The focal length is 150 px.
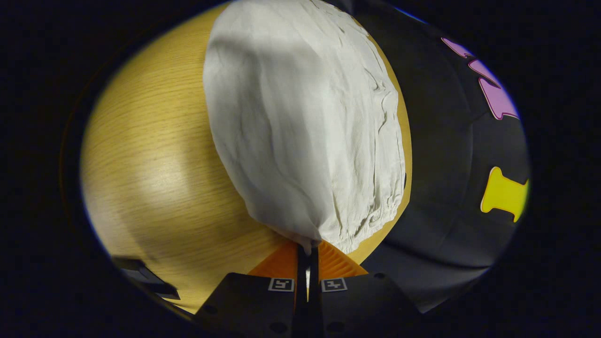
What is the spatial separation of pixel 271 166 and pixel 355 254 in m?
0.237

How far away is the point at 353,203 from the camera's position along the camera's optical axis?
0.167 m

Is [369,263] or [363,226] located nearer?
[363,226]

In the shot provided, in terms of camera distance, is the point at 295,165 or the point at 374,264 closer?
the point at 295,165

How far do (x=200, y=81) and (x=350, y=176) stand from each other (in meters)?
0.176

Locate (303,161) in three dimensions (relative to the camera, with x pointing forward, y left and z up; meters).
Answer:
(0.116, -0.002, 0.010)

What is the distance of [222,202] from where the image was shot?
0.097 meters

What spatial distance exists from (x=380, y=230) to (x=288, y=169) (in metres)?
0.292

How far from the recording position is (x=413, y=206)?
18.37 inches

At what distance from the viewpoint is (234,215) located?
0.337 ft

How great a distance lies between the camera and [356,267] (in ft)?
0.246

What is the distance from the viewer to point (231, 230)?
0.101 meters

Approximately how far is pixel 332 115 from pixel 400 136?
0.236 meters

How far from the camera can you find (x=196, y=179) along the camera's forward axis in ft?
0.276

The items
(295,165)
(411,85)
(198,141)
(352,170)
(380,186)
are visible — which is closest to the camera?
(198,141)

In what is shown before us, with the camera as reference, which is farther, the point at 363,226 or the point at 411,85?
the point at 411,85

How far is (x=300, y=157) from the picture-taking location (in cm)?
11.4

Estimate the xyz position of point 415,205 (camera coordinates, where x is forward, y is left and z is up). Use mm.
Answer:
(459, -453, -147)

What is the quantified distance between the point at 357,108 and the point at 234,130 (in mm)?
144

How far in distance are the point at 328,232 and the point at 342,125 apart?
0.422ft

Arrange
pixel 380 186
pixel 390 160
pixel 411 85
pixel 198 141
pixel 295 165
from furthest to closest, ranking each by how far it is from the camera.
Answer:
pixel 411 85 > pixel 390 160 > pixel 380 186 > pixel 295 165 > pixel 198 141

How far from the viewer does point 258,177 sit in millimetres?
104

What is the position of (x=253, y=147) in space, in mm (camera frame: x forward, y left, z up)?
(99, 33, 20)
